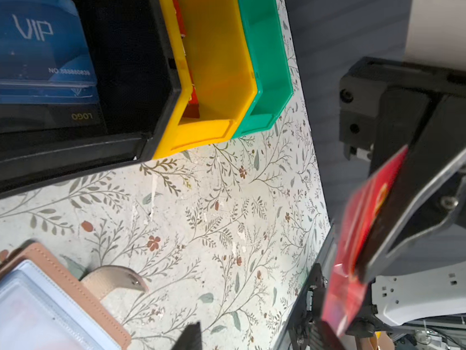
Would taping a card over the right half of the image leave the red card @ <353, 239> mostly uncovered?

no

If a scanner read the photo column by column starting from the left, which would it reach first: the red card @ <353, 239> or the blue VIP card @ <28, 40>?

the blue VIP card

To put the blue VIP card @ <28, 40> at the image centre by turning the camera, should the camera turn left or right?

left

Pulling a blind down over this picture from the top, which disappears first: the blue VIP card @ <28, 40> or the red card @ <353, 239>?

the blue VIP card

